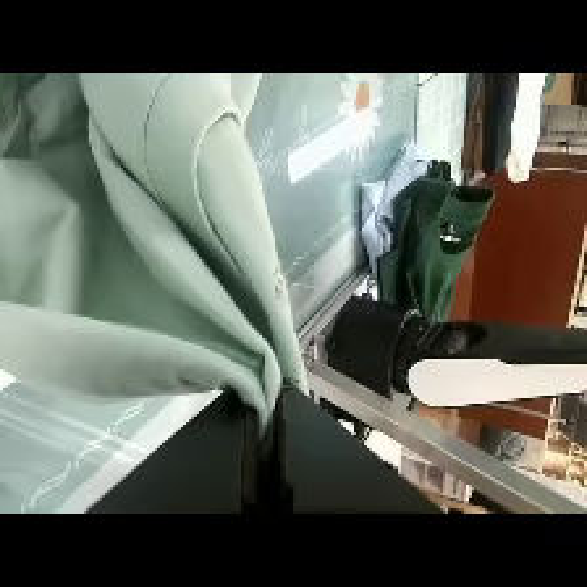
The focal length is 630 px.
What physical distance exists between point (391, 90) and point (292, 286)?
11.36 inches

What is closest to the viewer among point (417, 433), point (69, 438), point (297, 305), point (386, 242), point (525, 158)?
point (69, 438)

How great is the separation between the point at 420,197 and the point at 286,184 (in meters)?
0.226

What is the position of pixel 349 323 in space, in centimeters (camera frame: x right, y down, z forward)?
(8.1, 2.1, 66.6)

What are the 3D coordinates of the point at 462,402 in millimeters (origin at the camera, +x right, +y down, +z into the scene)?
(188, 98, 624)

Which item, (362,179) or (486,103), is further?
(486,103)

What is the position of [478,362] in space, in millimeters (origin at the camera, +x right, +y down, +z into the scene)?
(197, 57, 605)

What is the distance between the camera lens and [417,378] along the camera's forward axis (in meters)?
0.640

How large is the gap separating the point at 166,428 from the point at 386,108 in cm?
46.1

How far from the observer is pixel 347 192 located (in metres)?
0.675

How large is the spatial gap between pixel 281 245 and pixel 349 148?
15.9cm

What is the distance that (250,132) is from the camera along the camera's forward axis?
1.582ft

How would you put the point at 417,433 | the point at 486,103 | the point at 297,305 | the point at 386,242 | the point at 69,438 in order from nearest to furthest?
the point at 69,438 < the point at 417,433 < the point at 297,305 < the point at 386,242 < the point at 486,103

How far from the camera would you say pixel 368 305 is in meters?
0.681

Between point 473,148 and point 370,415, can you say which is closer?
point 370,415

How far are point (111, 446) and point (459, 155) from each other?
2.826ft

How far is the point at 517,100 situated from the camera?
1210 mm

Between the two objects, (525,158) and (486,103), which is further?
(525,158)

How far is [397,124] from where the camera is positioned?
0.768 metres

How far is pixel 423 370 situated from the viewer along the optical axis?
0.636 meters

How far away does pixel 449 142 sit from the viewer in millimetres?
1001

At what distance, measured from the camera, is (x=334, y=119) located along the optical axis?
1.995ft

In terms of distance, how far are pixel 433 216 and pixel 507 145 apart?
53.1cm
